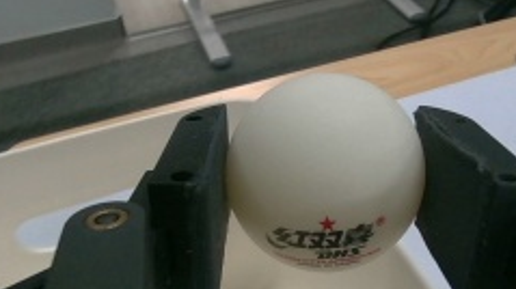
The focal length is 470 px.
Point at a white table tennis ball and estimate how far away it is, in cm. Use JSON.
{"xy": [324, 149], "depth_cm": 9.7}
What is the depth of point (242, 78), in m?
1.518
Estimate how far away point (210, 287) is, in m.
0.088
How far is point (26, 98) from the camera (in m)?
1.422
